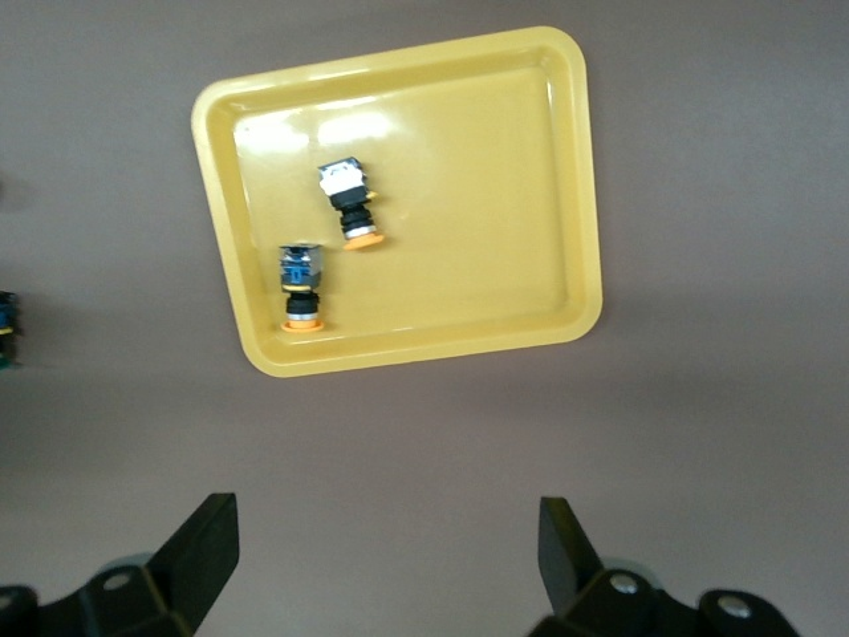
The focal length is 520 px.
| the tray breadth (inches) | 13.2 |
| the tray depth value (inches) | 18.5 |
